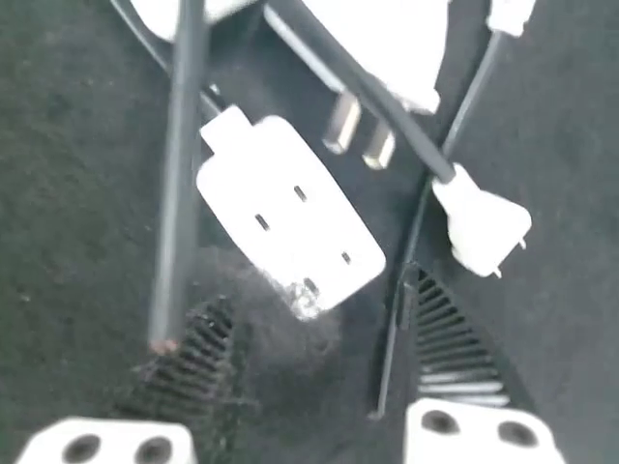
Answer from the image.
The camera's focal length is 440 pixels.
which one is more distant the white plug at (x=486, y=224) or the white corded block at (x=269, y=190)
My answer is the white plug.
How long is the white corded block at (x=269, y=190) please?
Around 6 cm, longest side.
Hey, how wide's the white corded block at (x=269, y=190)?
That'd be about 3 cm.
